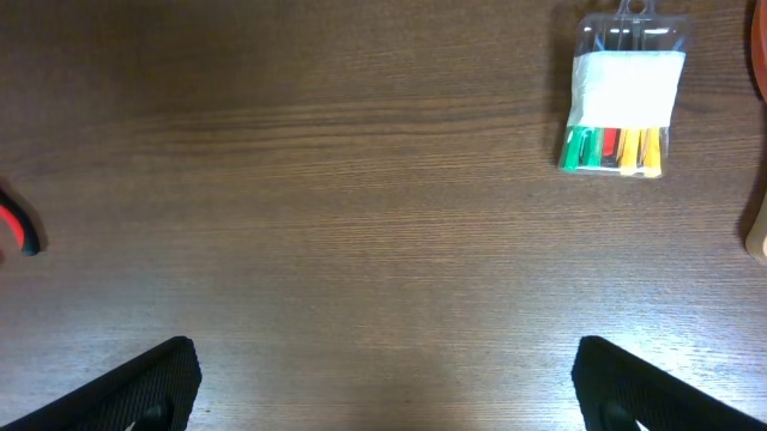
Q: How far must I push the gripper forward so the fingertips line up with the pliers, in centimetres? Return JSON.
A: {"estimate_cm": 25.6}
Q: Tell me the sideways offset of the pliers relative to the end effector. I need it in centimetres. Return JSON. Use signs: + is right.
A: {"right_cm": -34.7}
